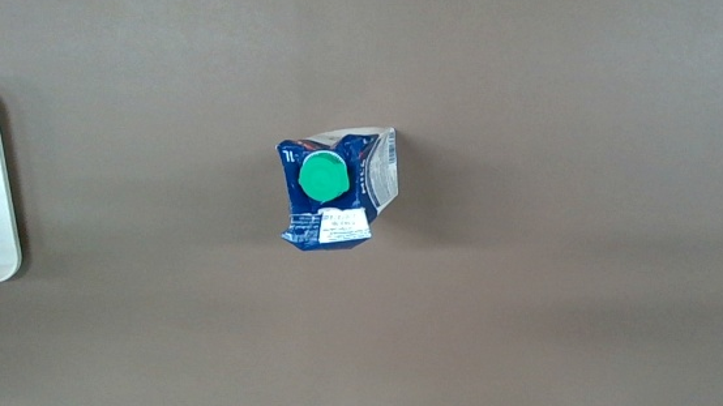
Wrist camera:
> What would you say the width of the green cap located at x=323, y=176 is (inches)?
1.3 inches
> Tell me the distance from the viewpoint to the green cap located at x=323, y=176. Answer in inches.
13.3 inches
